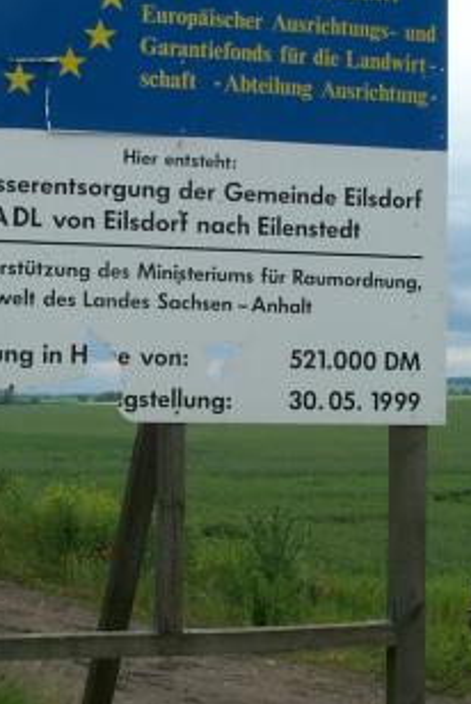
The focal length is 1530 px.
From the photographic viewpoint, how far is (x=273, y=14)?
4.83 meters

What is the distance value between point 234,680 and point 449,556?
1188cm

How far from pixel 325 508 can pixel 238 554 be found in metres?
19.2

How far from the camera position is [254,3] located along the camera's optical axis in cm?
481

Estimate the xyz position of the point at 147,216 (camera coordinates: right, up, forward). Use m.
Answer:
(-0.27, 0.42, 4.72)

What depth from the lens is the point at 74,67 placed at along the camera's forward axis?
469 cm

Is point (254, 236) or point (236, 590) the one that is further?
point (236, 590)

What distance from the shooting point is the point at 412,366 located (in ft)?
16.1

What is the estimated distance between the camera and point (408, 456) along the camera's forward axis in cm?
498

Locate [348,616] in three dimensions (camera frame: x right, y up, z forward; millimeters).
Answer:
(1213, -2824, 16619)

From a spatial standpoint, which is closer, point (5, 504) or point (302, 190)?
point (302, 190)

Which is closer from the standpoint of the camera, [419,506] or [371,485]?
[419,506]

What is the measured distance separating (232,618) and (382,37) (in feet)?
40.2

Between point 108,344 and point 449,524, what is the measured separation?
1125 inches

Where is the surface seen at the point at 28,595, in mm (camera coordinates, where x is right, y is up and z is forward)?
(-2712, -3182, 20262)

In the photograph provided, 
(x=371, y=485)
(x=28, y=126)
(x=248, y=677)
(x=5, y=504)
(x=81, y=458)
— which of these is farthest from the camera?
(x=81, y=458)

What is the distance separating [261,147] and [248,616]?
12.2m

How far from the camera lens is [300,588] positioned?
17088 mm

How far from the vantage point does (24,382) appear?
4553mm

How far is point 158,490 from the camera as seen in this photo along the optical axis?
4.97 m

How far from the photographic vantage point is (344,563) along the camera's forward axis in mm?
22949

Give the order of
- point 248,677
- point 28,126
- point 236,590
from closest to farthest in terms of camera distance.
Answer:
point 28,126 → point 248,677 → point 236,590

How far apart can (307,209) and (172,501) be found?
40.5 inches
